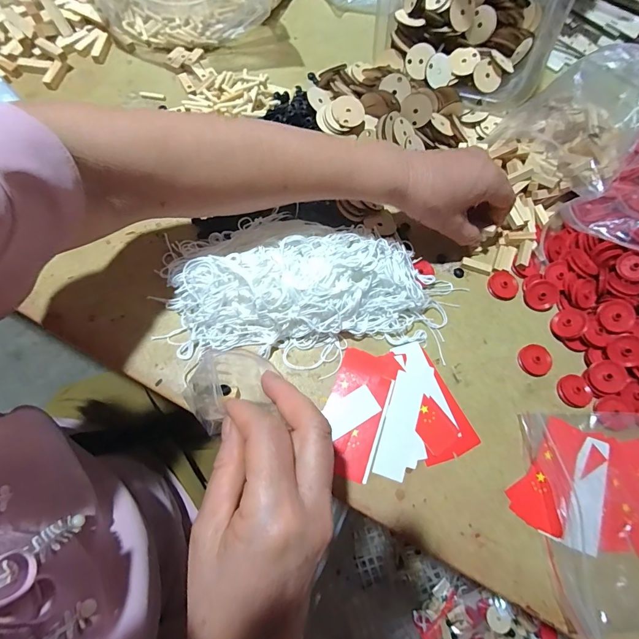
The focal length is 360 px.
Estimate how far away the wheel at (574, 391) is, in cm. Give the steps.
Edge pixels: (556, 392), (591, 392)
Actual span ≈ 3.2 cm
Span in the image = 591 - 556 = 35 px
Depth = focal length * actual span / span in the image = 360 * 3.2 / 35 = 32.9 cm
